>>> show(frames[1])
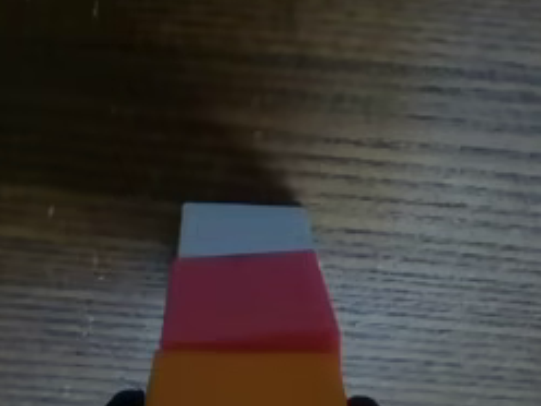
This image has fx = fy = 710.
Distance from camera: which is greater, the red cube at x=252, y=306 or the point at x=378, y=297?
Between the point at x=378, y=297 and the red cube at x=252, y=306, the one that lies farther from the camera is the point at x=378, y=297.
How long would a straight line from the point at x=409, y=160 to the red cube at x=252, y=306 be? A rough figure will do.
The direct distance between the point at x=409, y=160 and the red cube at x=252, y=306 works out to 2 inches.
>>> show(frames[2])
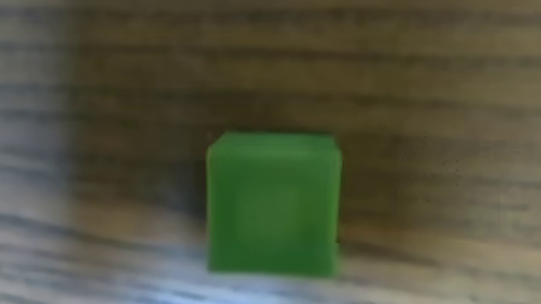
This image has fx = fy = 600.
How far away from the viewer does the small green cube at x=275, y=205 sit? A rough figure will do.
Along the camera's viewing axis, the small green cube at x=275, y=205 is 5 inches out.
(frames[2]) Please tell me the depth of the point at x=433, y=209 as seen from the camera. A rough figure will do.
Along the camera's viewing axis, the point at x=433, y=209 is 6 inches out.
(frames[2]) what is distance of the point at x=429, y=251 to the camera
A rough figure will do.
From the lens, the point at x=429, y=251 is about 6 inches away.
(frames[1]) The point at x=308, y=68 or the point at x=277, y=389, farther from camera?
Between the point at x=308, y=68 and the point at x=277, y=389, the one lying at greater depth is the point at x=308, y=68.
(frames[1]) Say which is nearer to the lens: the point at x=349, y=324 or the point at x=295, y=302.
Comparing how far the point at x=349, y=324 and the point at x=295, y=302 are from the camera, the nearer is the point at x=295, y=302.
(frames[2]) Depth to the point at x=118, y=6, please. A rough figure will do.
Measured from the camera, the point at x=118, y=6 is 6 inches away.
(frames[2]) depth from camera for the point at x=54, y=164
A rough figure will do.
The z-distance from the camera to the point at x=54, y=164 is 6 inches.
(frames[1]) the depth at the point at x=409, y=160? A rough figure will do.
Looking through the camera, the point at x=409, y=160 is about 6 inches away.
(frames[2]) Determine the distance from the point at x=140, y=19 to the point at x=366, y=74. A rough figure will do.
Going straight from the point at x=140, y=19 to the point at x=366, y=74 covers 2 inches.
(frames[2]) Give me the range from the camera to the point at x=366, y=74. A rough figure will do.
The distance from the camera to the point at x=366, y=74 is 6 inches.
